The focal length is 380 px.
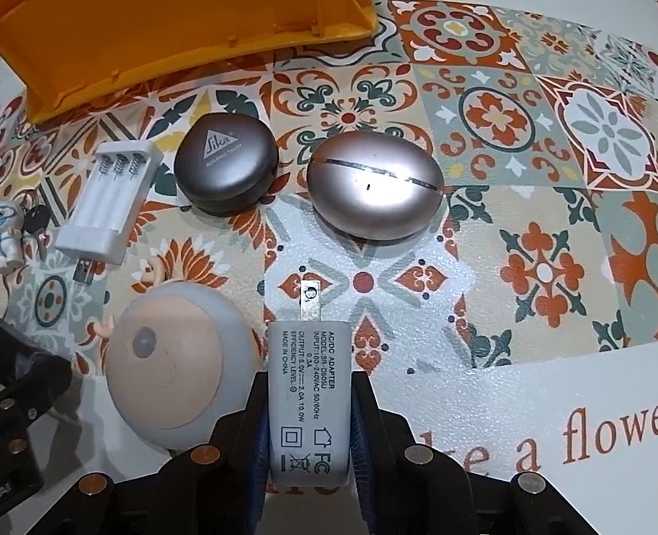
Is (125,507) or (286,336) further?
(286,336)

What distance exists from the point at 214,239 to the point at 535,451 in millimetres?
187

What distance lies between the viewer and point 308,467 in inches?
3.38

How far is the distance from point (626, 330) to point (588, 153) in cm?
11.3

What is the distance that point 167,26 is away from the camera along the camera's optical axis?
0.651 feet

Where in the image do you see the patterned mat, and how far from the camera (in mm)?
[610, 211], 175 mm

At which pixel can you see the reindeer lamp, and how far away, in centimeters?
(177,364), 12.9 centimeters

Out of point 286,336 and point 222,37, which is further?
point 222,37

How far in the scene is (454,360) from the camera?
155 mm

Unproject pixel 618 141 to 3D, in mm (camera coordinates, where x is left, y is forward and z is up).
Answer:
(-202, 194, 90)

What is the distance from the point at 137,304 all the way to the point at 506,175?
195 millimetres

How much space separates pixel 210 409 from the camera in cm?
12.6

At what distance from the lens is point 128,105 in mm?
234

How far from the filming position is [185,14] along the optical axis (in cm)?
19.3

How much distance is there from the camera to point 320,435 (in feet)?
0.286

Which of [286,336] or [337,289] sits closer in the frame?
[286,336]

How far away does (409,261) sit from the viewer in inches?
6.82

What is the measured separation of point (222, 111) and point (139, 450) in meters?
0.202

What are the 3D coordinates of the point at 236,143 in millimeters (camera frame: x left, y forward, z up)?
(44, 171, 60)
